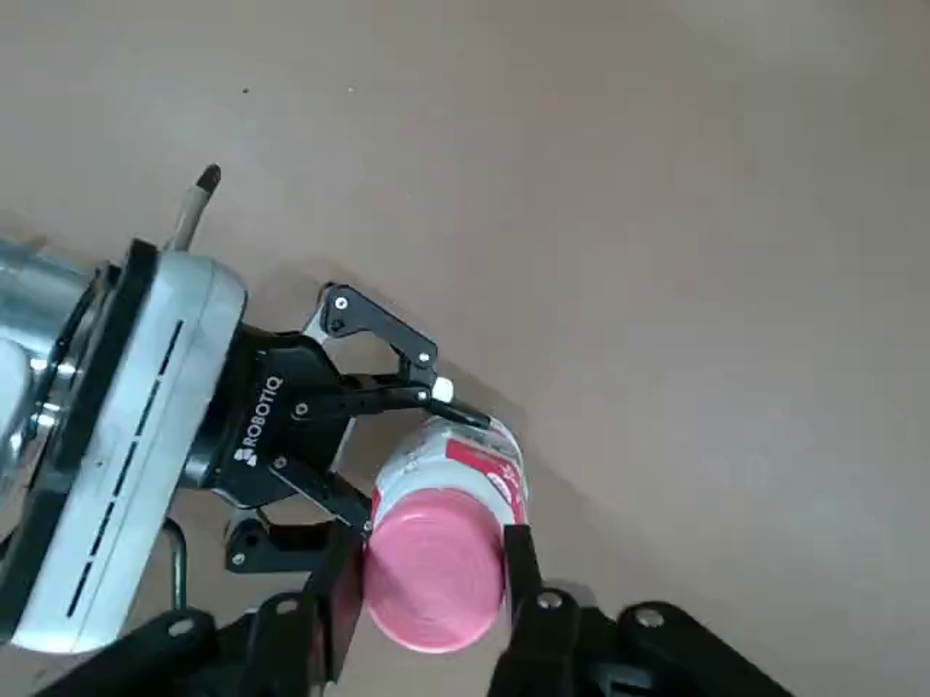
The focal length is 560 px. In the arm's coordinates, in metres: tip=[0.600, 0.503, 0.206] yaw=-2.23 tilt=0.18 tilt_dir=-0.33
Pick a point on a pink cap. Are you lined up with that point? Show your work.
Pink cap: at (433, 565)
Going straight down, the gripper lands at: (436, 547)
Gap right in the image: about 0.002 m
Gap up in the image: about 0.001 m
Image right, in the arm's axes = (cos(yaw), sin(yaw)) = (cos(-2.23), sin(-2.23)) = (-0.612, -0.790)
Image up, in the arm's axes = (-sin(yaw), cos(yaw)) = (0.790, -0.612)
Move = gap right * image right + gap up * image up = 0.002 * (-0.612, -0.790) + 0.001 * (0.790, -0.612) = (0.000, -0.002) m
Goal = tip + move = (0.600, 0.503) + (0.000, -0.002) = (0.600, 0.501) m
Distance to move = sqrt(0.000^2 + (-0.002)^2) = 0.002 m
Lined up (within 0.02 m)? 0.002 < 0.02, so yes
